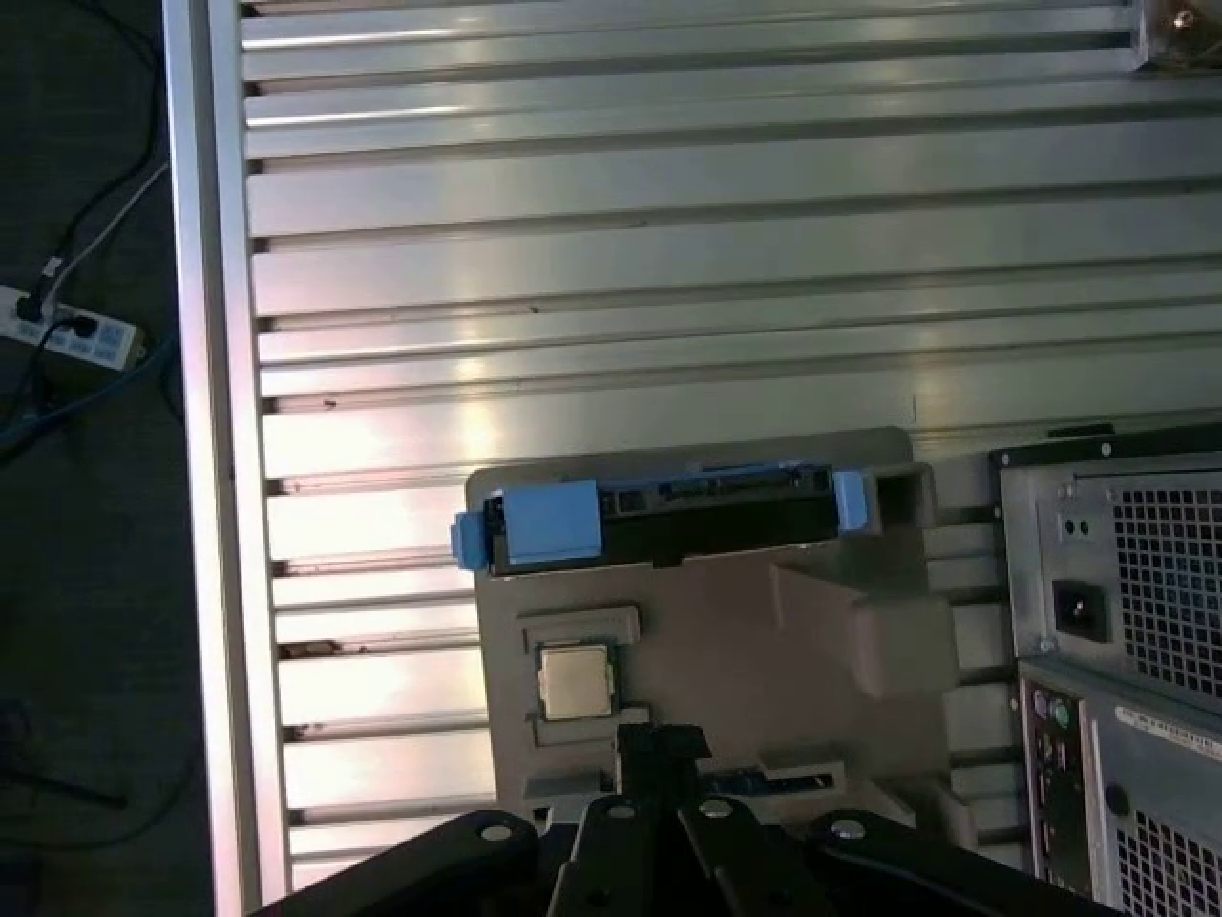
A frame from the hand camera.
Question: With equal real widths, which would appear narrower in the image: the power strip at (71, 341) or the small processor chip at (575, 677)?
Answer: the power strip

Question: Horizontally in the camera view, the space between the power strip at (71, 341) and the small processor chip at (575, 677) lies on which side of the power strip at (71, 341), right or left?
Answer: right

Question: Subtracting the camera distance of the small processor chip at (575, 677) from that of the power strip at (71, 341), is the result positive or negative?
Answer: positive

